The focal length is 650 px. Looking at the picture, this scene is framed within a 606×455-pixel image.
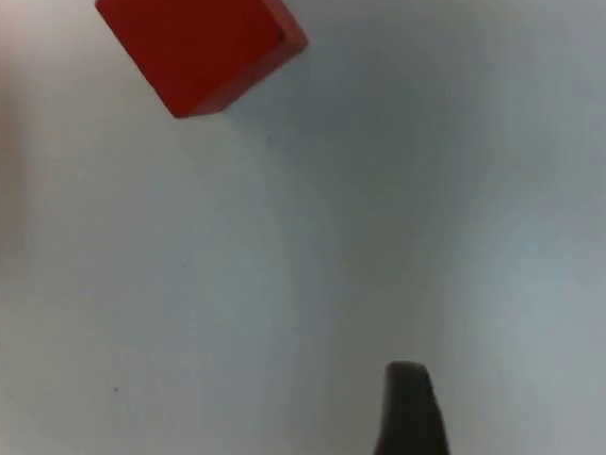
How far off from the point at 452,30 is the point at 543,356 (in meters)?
0.14

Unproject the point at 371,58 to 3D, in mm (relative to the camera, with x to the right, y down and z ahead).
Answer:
(27, -67, 257)

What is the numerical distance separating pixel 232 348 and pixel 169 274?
0.04 metres

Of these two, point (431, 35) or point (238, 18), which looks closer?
point (238, 18)

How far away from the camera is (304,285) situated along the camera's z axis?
0.918ft

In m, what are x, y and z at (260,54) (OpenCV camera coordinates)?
(-0.014, -0.057, 0.216)

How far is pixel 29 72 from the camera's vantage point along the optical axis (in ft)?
0.95

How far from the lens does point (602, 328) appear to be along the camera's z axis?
257mm

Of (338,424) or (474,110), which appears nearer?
(474,110)

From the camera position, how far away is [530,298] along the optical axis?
0.26 m

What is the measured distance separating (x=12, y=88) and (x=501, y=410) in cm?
25.3

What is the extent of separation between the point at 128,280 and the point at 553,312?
0.18 metres

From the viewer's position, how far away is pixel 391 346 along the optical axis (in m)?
0.28

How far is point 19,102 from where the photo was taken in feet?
0.96

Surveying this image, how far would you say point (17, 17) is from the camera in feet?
0.93

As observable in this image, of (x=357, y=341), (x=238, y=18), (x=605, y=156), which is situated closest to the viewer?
(x=238, y=18)

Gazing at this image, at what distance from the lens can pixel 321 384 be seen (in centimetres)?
28.7

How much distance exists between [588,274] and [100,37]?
0.727ft

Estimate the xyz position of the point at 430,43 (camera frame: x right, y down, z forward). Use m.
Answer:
(0.049, -0.071, 0.251)

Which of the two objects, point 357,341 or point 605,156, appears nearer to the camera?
point 605,156

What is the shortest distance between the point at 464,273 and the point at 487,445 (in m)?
0.08

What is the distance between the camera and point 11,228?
304 mm

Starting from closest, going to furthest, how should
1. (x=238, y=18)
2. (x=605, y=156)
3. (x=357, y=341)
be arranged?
(x=238, y=18), (x=605, y=156), (x=357, y=341)
